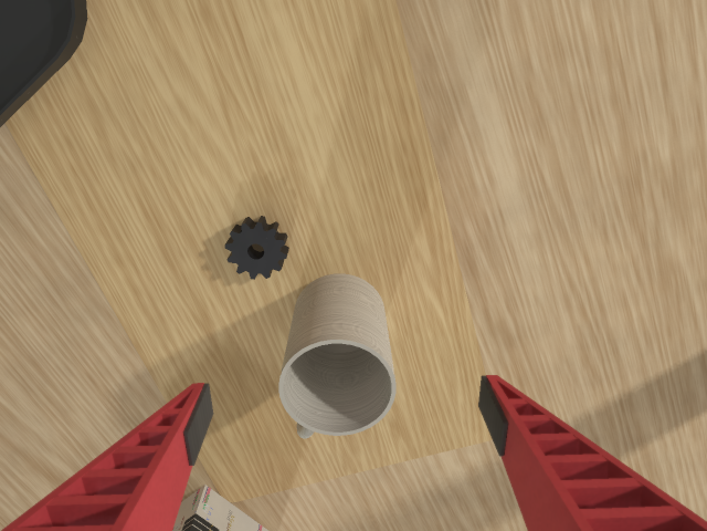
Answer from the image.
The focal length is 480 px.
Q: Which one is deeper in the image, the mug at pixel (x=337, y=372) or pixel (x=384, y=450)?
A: That would be pixel (x=384, y=450).
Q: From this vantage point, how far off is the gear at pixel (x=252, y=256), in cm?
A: I'd say 38.3 cm.
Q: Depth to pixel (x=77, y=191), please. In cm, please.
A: Close to 37.4 cm.
